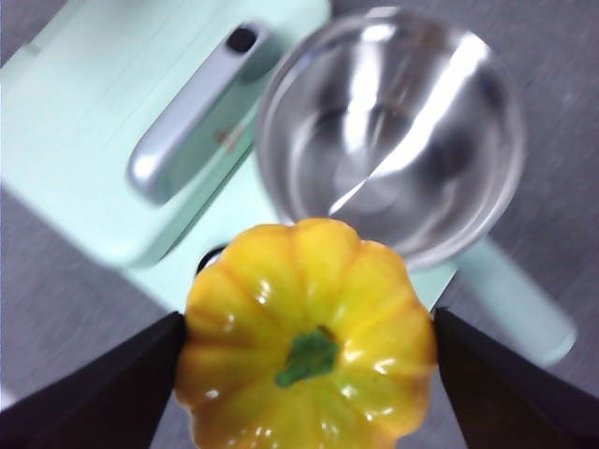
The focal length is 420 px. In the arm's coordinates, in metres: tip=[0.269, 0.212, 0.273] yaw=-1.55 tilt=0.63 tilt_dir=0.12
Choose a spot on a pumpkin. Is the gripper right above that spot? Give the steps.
Pumpkin: at (306, 319)
Where the gripper would land: (310, 324)
Gap right in the image ≈ 0.000 m
Gap up in the image ≈ 0.000 m
Image right, in the arm's axes = (cos(yaw), sin(yaw)) = (cos(-1.55), sin(-1.55)) = (0.021, -1.000)
Image up, in the arm's axes = (-sin(yaw), cos(yaw)) = (1.000, 0.021)
Move = gap right * image right + gap up * image up = 0.000 * (0.021, -1.000) + 0.000 * (1.000, 0.021) = (0.000, 0.000) m
Goal = tip + move = (0.269, 0.212) + (0.000, 0.000) = (0.269, 0.212) m
Length of the move = sqrt(0.000^2 + 0.000^2) = 0.000 m
Lined up (within 0.02 m)? 0.000 < 0.02, so yes
